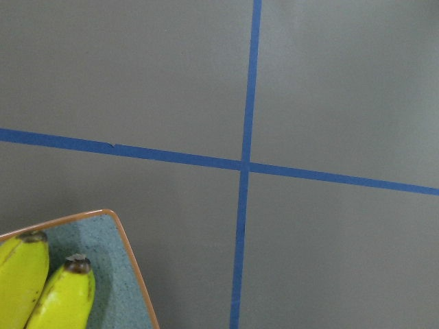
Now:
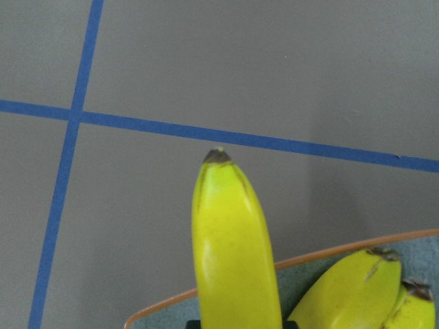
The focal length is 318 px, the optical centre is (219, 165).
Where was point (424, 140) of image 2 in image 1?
[137, 131]
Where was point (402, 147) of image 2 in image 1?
[117, 136]
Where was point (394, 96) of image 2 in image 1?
[110, 89]
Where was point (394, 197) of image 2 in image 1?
[107, 182]
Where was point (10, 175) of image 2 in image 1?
out of view
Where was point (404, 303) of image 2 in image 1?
[58, 279]
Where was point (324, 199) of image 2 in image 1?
[35, 187]
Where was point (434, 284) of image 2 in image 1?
[106, 258]
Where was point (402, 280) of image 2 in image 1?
[65, 258]
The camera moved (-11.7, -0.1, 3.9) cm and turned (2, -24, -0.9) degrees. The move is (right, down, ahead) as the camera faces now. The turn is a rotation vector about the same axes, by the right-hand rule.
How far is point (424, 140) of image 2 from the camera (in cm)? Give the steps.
Match in image 1: (137, 131)
Lens distortion: small
Without the rotation = (137, 131) rotated by (-2, 24, 0.9) degrees = (273, 143)
Disparity in x = 273 − 424 = -151 px
Pixels from centre = 273 − 219 = 54 px
Depth = (focal length × move right − pixels from centre × move ahead) ÷ disparity = (318 × (-11.7) − 54 × 3.9) ÷ (-151) = (-3720.6 − 210.6) ÷ (-151) = -3931.2 ÷ (-151) = 26.0 cm
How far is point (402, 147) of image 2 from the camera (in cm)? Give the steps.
Match in image 1: (117, 136)
Lens distortion: small
Without the rotation = (117, 136) rotated by (-2, 24, 0.9) degrees = (254, 148)
Disparity in x = 254 − 402 = -148 px
Pixels from centre = 254 − 219 = 35 px
Depth = (focal length × move right − pixels from centre × move ahead) ÷ disparity = (318 × (-11.7) − 35 × 3.9) ÷ (-148) = (-3720.6 − 136.5) ÷ (-148) = -3857.1 ÷ (-148) = 26.1 cm
